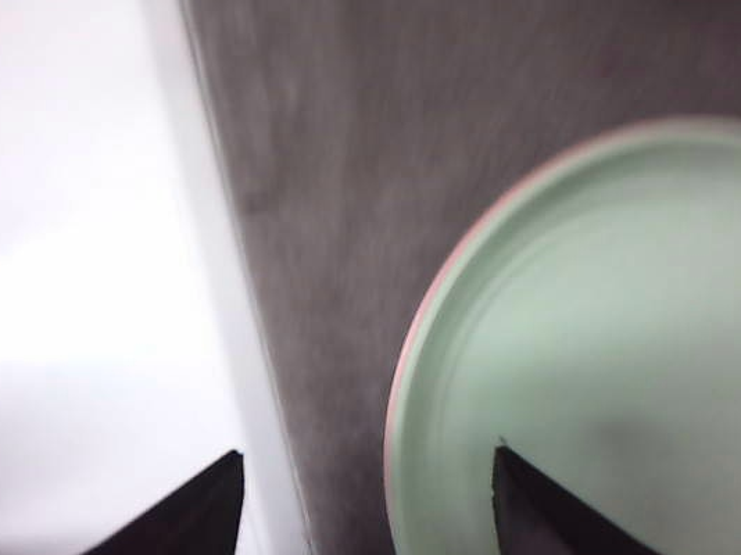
Quick sanity check: is the green plate near (608,328) closer than 20 cm to the end effector tips? Yes.
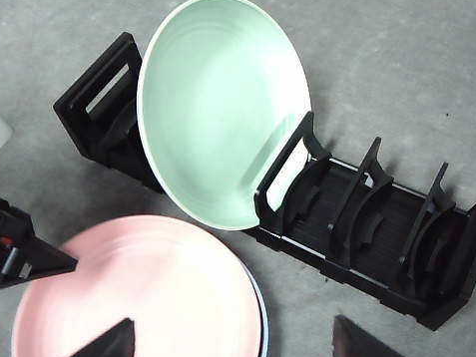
Quick sanity check: is the black rack near (393,240) closer than 47 cm to the end effector tips? Yes.
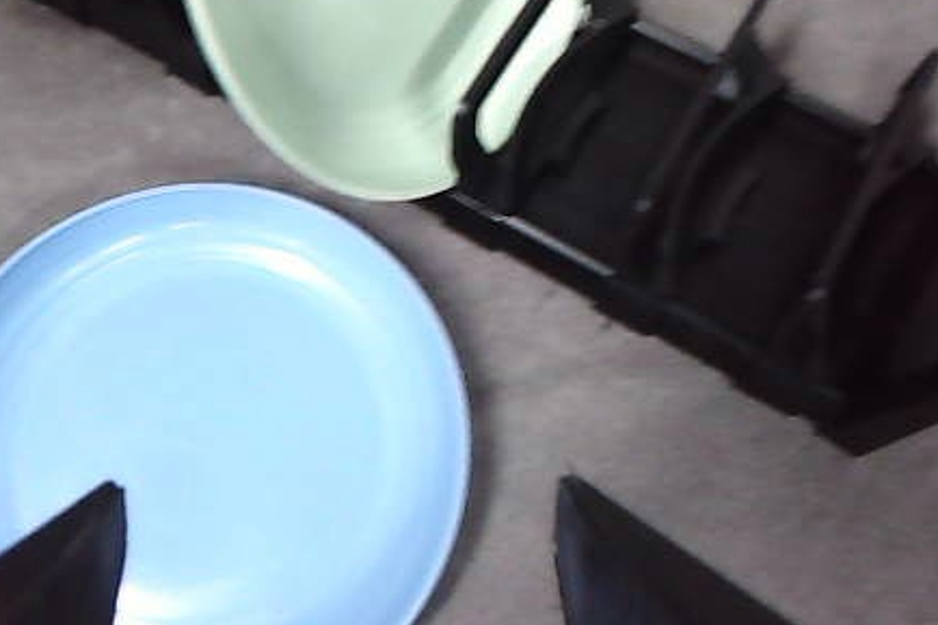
Quick sanity check: is the blue plate near (210,347) closer than 20 cm to the end effector tips? No.
